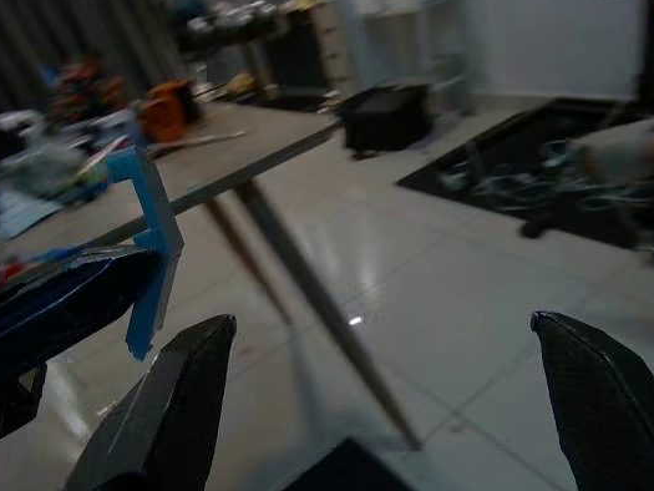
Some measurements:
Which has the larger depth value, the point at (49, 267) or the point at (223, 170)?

the point at (223, 170)

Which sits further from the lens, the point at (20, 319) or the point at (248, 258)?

the point at (248, 258)

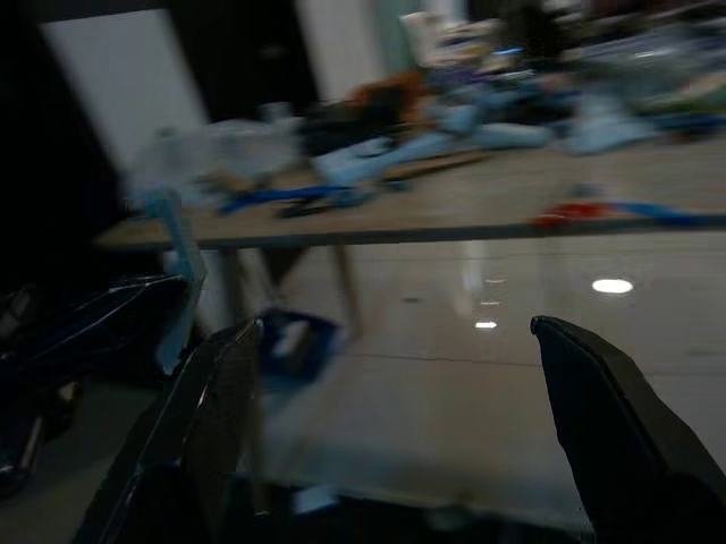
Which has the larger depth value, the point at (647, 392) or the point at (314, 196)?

the point at (314, 196)

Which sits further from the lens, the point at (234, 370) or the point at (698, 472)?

the point at (234, 370)

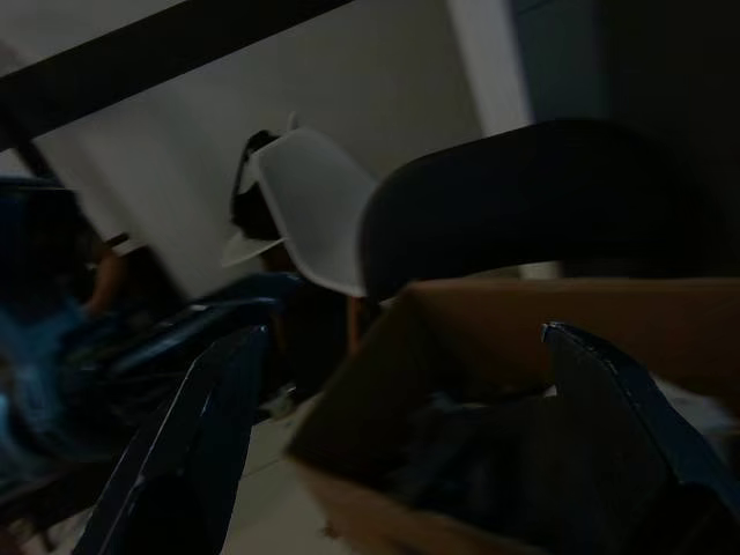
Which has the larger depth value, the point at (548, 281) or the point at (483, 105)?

the point at (483, 105)

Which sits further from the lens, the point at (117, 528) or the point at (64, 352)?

the point at (64, 352)

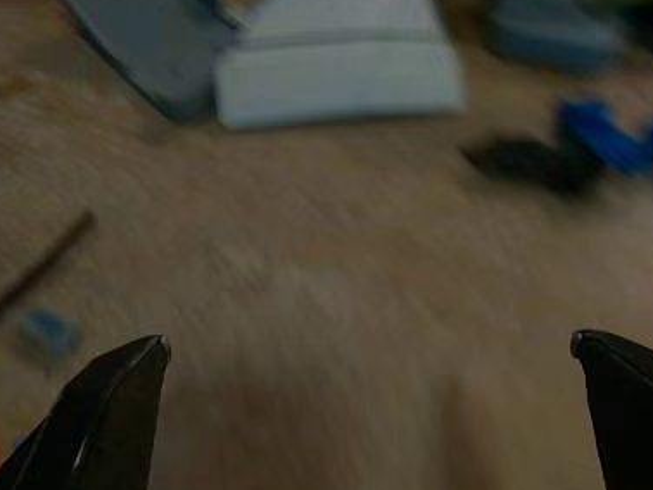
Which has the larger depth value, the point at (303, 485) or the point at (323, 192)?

the point at (323, 192)

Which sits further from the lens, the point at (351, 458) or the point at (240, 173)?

the point at (240, 173)

